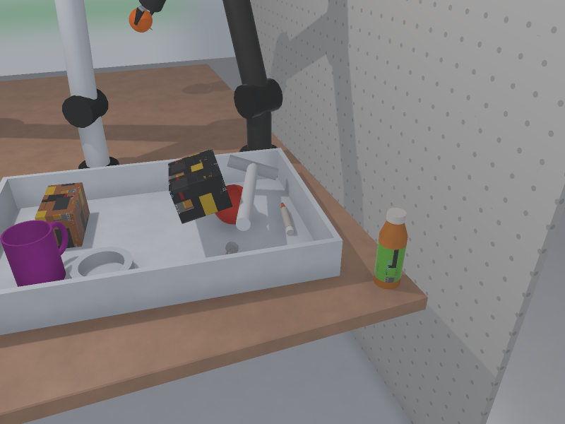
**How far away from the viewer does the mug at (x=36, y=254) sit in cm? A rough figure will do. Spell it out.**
Seventy-four centimetres

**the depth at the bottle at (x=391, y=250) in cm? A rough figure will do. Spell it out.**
Seventy-five centimetres

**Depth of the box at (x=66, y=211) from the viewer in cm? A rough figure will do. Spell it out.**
Eighty-six centimetres

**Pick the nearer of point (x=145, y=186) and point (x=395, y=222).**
Point (x=395, y=222)

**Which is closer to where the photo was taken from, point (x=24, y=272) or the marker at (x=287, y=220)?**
Point (x=24, y=272)

